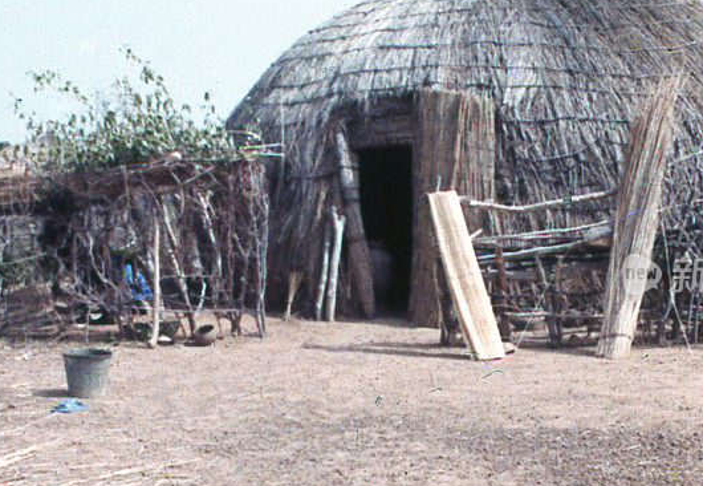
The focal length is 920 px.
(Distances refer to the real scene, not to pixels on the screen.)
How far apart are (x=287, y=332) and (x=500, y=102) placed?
11.2 feet

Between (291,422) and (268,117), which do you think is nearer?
(291,422)

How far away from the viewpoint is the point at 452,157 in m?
9.67

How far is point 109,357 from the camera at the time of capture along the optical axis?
19.6 feet

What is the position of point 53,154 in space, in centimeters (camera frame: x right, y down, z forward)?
(-279, -82, 876)

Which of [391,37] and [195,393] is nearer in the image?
[195,393]

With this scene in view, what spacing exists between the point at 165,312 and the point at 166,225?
1.42 metres

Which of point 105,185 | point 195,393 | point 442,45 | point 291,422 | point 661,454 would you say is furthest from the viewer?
point 442,45

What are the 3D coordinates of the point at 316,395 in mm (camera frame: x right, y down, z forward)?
(-232, 1005, 6061)

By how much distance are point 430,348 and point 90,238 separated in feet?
10.8

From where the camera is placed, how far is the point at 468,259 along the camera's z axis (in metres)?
8.03

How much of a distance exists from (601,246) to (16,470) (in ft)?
17.9

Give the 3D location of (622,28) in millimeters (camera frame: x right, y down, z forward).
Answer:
(3215, -2538, 10860)

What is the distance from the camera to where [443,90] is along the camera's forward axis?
384 inches

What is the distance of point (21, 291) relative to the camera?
34.5 feet

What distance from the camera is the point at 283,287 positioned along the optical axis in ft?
35.7

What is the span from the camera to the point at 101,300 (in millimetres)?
8462

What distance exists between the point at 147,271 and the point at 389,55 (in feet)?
12.5

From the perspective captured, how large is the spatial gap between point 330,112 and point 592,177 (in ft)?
9.92

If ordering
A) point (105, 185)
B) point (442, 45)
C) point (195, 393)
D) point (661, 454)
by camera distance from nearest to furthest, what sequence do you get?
point (661, 454), point (195, 393), point (105, 185), point (442, 45)

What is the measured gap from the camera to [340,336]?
9.00m

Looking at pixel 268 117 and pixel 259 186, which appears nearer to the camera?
pixel 259 186

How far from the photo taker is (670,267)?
26.0ft
